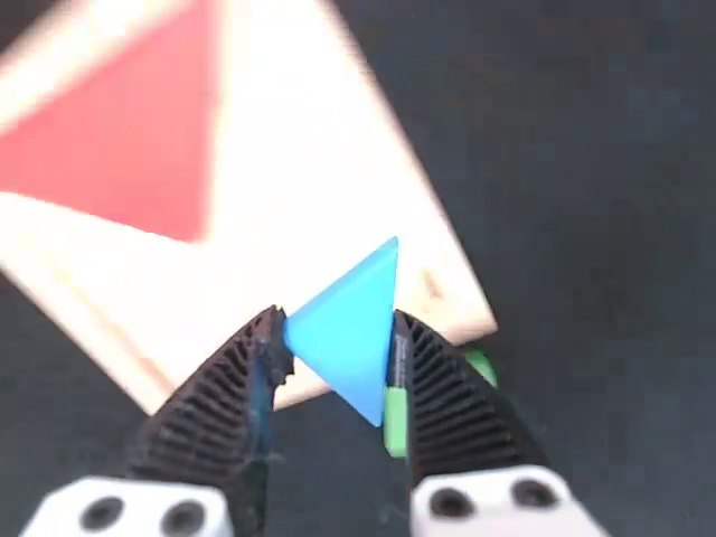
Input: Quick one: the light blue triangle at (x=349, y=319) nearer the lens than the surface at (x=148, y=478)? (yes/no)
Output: no
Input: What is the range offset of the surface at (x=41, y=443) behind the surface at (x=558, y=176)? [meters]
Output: ~0.049 m
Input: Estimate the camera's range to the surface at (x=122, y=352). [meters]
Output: ~0.175 m
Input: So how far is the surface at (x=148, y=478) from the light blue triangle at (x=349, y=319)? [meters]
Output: ~0.053 m
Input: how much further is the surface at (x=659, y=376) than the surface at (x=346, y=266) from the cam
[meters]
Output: ~0.027 m
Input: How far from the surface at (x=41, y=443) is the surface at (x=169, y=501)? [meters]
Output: ~0.158 m
